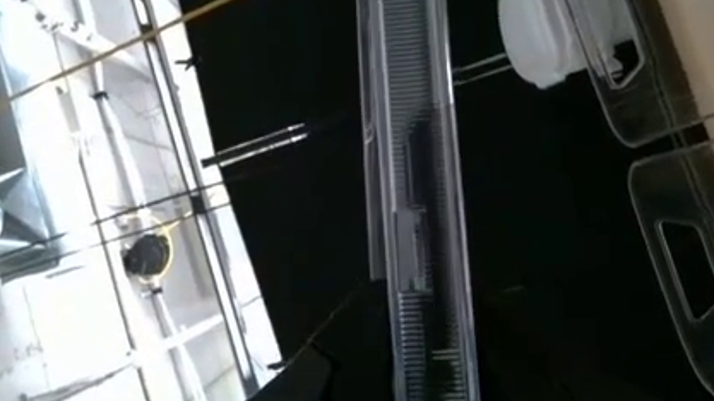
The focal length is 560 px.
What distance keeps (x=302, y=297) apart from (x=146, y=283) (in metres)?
1.206

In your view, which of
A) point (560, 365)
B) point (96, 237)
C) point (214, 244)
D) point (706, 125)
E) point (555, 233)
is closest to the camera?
point (560, 365)

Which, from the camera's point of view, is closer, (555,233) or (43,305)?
(555,233)

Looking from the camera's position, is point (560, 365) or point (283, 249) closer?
point (560, 365)

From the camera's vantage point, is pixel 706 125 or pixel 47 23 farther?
pixel 47 23

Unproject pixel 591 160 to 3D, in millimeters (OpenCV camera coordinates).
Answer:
(780, -134, 1847)

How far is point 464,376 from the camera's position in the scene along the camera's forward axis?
0.070 m

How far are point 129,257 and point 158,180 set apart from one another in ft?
1.741

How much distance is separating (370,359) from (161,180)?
356.1cm

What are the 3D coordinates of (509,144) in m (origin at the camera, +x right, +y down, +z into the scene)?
(0.529, -0.194, 1.934)

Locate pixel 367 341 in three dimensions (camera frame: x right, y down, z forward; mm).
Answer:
(1, 19, 76)

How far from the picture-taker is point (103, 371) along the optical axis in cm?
281.0

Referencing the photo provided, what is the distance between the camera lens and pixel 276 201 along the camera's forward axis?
2.506 meters

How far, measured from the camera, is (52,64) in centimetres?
291.1

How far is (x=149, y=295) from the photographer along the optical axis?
125.63 inches

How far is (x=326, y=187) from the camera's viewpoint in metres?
2.454

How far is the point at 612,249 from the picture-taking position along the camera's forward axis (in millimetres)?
1797

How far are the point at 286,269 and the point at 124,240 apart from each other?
1164 mm

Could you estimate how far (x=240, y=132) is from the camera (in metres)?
2.549

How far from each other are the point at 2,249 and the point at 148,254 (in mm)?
857

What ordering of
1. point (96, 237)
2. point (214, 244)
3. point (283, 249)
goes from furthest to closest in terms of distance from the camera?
1. point (214, 244)
2. point (96, 237)
3. point (283, 249)

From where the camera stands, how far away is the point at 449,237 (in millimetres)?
71

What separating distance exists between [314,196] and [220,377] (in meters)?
1.732
